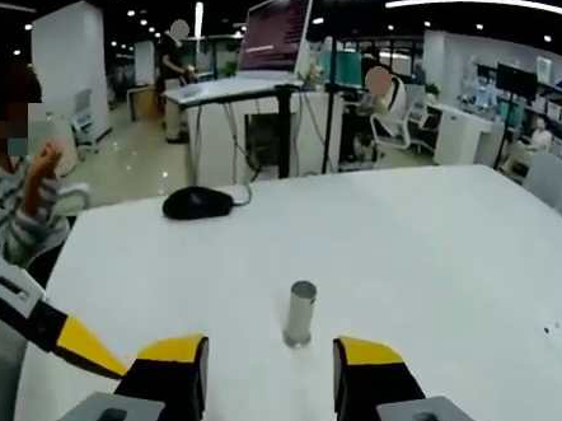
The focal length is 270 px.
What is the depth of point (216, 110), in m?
1.758
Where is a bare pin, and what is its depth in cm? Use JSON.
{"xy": [299, 313], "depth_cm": 19.3}
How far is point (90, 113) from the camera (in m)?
2.964
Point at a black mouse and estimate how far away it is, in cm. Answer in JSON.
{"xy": [200, 201], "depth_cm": 38.9}
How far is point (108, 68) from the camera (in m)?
3.777
